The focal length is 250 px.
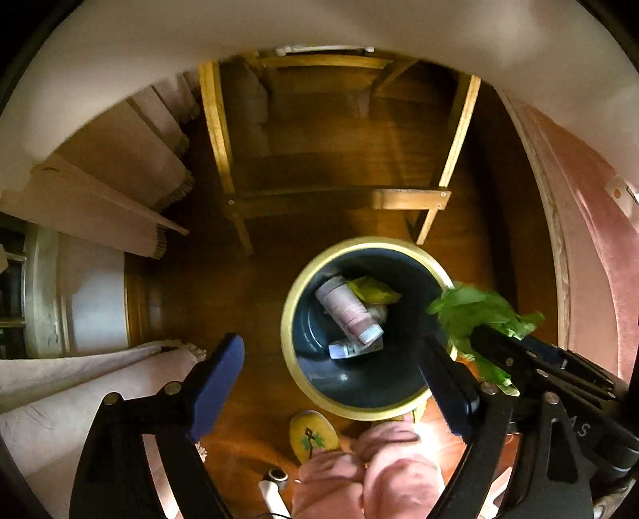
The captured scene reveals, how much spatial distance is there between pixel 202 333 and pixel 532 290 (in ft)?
2.573

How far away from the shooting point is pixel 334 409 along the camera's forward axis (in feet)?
0.921

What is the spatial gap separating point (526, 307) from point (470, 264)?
0.621 ft

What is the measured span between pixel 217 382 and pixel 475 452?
87 millimetres

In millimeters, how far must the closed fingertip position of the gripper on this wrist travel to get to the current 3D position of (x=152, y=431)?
99

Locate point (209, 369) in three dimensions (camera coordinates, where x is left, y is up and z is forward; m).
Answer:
(0.044, -0.036, 0.079)

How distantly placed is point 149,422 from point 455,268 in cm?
61.7

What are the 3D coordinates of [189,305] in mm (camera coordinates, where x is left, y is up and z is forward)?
(324, -77, 512)

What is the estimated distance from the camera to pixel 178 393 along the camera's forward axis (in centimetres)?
6.5

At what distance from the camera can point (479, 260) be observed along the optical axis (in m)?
0.556

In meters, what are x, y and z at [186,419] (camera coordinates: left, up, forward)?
(0.042, -0.044, 0.055)

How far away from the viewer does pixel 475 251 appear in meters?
0.557

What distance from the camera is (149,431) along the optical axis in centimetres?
4.7

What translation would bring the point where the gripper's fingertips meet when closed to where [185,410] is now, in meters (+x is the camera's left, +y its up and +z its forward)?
(0.044, -0.008, -0.072)

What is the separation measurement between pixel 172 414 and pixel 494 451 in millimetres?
92

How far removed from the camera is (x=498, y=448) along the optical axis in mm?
40

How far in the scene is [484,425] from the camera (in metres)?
0.049

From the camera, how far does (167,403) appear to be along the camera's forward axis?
2.34 inches

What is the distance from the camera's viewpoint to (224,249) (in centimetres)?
53.3
